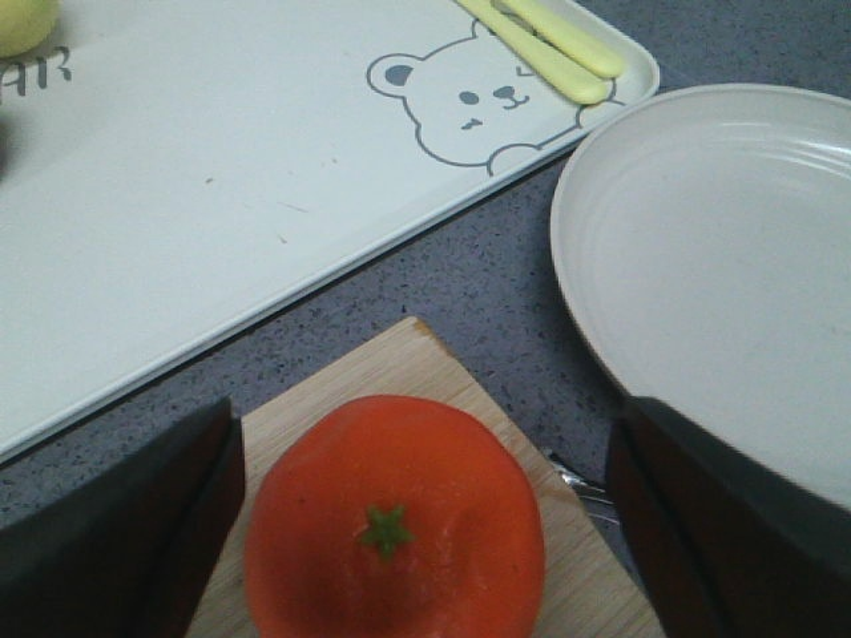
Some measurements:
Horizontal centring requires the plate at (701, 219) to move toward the left.
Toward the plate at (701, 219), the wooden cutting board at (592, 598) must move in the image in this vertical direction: up.
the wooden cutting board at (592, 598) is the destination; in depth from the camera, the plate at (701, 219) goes closer
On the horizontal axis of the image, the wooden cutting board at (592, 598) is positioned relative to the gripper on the right.
